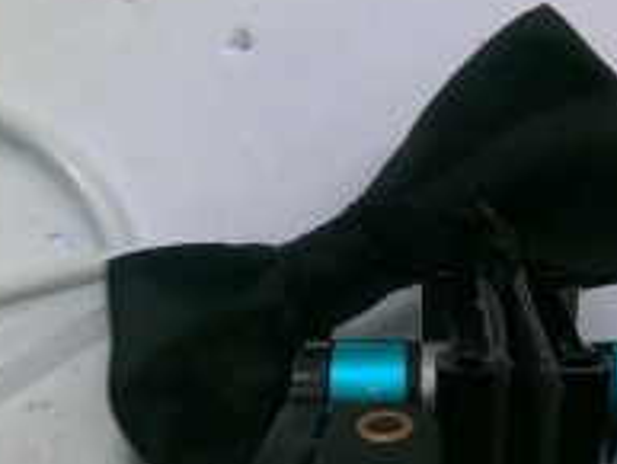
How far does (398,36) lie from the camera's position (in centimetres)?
15.8

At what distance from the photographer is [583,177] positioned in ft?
0.300

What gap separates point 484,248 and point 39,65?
0.407 ft

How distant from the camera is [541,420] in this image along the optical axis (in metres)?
0.073

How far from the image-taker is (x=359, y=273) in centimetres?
10.3

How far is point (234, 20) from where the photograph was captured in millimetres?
169

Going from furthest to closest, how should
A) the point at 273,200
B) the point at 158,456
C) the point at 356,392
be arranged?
the point at 273,200 > the point at 158,456 > the point at 356,392

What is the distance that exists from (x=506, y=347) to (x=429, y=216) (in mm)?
23

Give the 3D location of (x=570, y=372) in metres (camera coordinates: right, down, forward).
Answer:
(0.030, 0.016, 0.074)

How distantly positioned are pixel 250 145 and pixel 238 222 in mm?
18

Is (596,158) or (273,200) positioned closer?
(596,158)

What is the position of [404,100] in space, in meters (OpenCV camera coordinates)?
(0.021, -0.028, 0.150)

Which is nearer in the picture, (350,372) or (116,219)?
(350,372)

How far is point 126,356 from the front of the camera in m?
0.120

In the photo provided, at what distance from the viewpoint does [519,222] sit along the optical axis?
0.313 feet

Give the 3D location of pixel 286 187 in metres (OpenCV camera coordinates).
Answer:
(-0.004, -0.009, 0.149)

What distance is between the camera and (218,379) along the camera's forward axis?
10.2 centimetres

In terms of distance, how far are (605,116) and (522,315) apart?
30mm

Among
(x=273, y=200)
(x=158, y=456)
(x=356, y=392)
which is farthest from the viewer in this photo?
(x=273, y=200)

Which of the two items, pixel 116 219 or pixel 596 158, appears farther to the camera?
pixel 116 219

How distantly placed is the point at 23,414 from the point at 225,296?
57 mm

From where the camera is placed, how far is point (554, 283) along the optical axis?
9.3 centimetres

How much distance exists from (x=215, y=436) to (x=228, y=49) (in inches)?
3.77
